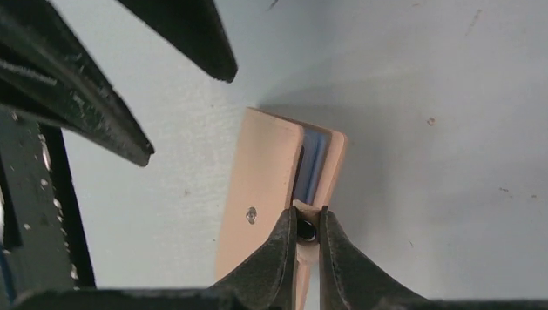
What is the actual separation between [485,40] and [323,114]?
0.322 feet

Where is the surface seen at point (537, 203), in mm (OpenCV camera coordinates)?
(148, 27, 195)

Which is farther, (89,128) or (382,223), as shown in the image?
(382,223)

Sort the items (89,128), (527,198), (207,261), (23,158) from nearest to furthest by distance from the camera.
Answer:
(89,128), (527,198), (207,261), (23,158)

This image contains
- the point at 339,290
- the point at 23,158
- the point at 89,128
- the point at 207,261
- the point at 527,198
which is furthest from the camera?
the point at 23,158

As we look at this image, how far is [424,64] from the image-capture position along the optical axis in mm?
207

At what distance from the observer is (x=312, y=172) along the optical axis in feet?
0.58

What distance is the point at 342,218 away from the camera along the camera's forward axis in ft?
0.75

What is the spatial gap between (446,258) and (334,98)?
117 mm

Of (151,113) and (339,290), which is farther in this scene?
(151,113)

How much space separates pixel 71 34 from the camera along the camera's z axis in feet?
0.40

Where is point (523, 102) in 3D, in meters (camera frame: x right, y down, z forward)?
(0.137, -0.029, 0.194)

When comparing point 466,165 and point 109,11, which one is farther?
point 109,11

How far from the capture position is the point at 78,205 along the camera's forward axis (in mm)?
284

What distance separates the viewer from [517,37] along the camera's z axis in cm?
19.2

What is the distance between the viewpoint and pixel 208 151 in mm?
250

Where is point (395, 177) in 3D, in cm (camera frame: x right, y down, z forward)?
(7.3, 1.3, 21.7)

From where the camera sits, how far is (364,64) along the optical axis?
0.22m

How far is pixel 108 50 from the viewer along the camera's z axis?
0.26m

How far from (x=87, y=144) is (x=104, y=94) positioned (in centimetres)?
16.4

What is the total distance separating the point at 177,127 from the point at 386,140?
13.4cm

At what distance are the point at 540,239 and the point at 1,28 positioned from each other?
25.7cm

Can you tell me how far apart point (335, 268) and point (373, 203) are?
0.14 metres
